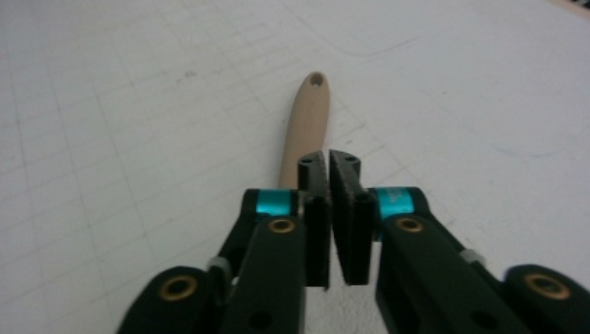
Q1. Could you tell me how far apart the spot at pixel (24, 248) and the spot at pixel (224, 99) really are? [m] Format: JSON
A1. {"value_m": 0.136}

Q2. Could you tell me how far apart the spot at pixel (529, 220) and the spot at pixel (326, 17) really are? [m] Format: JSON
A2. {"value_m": 0.219}

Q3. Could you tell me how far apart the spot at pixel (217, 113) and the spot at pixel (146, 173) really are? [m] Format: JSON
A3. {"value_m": 0.059}

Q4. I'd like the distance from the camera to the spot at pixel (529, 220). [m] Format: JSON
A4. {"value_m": 0.162}

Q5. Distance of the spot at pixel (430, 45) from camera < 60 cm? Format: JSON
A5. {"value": true}

